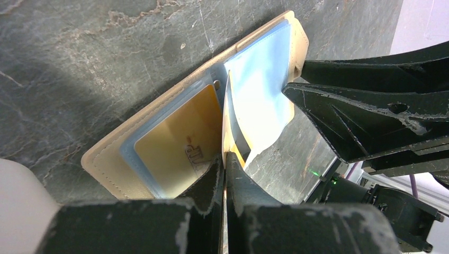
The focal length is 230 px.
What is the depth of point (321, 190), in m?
0.398
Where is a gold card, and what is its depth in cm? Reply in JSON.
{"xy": [178, 147], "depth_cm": 12.5}
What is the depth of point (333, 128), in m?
0.187
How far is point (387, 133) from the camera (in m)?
0.159
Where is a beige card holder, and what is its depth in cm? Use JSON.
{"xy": [103, 163], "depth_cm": 9.8}
